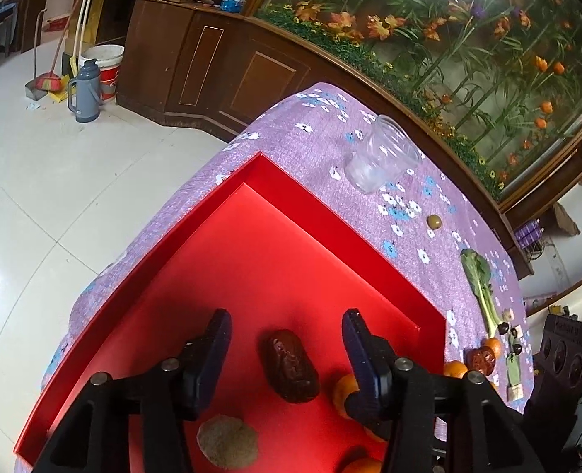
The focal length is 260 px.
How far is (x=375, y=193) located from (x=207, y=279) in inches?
10.52

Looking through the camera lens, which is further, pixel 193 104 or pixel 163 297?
pixel 193 104

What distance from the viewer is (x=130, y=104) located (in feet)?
3.78

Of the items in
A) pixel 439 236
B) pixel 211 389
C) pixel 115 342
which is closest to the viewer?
pixel 211 389

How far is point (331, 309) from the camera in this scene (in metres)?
0.18

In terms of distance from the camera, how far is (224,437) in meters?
0.09

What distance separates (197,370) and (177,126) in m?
1.54

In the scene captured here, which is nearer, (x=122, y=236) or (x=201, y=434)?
(x=201, y=434)

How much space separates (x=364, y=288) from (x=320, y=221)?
0.07m

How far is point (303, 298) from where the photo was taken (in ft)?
0.58

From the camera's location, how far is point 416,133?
109.7 centimetres

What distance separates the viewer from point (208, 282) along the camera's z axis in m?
0.14

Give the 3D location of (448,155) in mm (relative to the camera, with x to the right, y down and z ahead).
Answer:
(833, -435, 1113)

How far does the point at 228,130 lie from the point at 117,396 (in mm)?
1485

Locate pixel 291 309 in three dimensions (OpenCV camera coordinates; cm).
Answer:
(0.1, 4.9, 16.7)

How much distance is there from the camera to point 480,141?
1.07 meters

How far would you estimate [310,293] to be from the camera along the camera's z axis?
182mm

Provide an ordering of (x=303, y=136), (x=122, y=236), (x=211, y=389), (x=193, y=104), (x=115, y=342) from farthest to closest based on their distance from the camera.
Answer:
(x=193, y=104)
(x=122, y=236)
(x=303, y=136)
(x=115, y=342)
(x=211, y=389)

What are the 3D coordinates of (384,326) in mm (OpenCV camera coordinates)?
(83, 80, 206)

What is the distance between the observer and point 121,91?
3.604 feet

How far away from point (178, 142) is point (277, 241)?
4.281 ft

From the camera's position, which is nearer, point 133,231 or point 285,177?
point 285,177

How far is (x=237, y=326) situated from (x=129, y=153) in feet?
4.20
